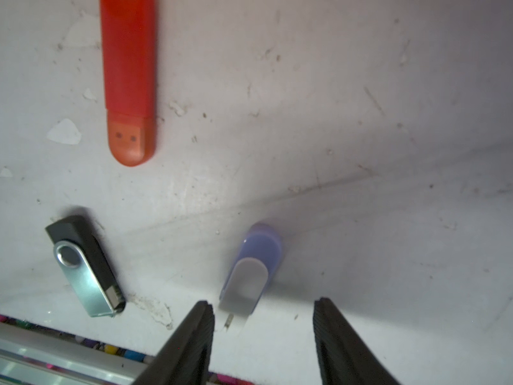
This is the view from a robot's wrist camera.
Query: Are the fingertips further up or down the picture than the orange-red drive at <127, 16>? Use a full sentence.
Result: In the picture, the fingertips appear further down.
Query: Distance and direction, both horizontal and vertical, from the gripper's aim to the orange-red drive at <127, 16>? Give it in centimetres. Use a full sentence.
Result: The horizontal and vertical correction to target the orange-red drive at <127, 16> is 4.7 centimetres left and 10.4 centimetres up.
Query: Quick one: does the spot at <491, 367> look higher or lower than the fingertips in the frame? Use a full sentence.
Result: In the frame, the spot at <491, 367> appears lower than the fingertips.
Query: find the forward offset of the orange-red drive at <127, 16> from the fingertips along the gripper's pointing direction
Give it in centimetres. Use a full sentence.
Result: The orange-red drive at <127, 16> lies ahead of the gripper tips, along the gripper axis, by 2.8 centimetres.
